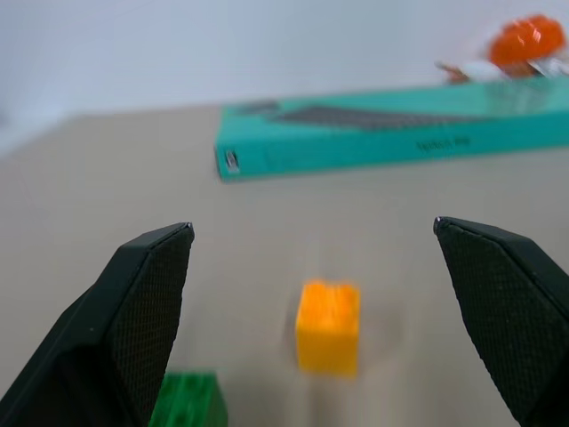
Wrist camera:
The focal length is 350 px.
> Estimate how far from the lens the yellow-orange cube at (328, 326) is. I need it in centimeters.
~16.9 cm
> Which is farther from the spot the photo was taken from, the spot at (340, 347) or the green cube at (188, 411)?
The spot at (340, 347)
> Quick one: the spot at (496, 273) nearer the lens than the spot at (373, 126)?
Yes
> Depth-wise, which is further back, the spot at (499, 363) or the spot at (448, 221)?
The spot at (448, 221)
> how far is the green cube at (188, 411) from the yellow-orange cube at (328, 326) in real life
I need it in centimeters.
~7.2 cm
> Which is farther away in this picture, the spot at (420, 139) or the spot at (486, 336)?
The spot at (420, 139)
